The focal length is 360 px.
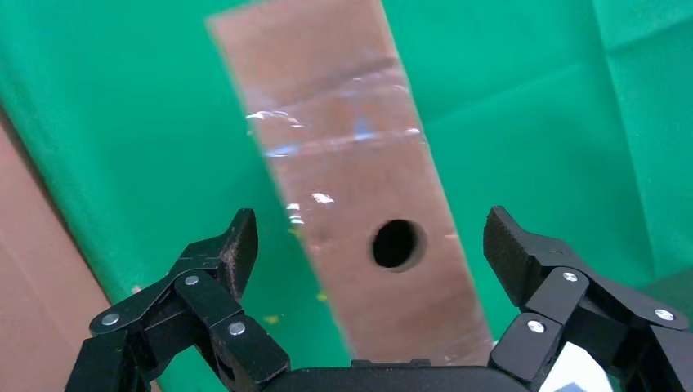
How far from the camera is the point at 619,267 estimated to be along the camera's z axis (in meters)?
0.439

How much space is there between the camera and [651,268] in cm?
44.4

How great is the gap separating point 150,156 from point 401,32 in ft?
0.907

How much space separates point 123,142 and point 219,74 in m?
0.114

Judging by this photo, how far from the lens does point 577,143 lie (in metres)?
0.400

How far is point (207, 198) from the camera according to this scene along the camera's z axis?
0.363 meters

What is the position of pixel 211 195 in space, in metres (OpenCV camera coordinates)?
(-0.139, -0.005, 0.362)

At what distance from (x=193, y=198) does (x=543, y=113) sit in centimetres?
38.5

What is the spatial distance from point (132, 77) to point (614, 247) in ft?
1.853

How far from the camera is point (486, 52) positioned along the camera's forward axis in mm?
367

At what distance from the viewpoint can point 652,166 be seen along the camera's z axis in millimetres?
414

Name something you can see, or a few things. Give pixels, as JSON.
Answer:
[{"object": "box", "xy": [342, 146]}]

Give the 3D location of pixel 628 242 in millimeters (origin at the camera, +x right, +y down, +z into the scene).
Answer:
(346, 51, 433)

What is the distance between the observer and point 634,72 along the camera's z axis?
0.386 meters

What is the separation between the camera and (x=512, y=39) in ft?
1.202
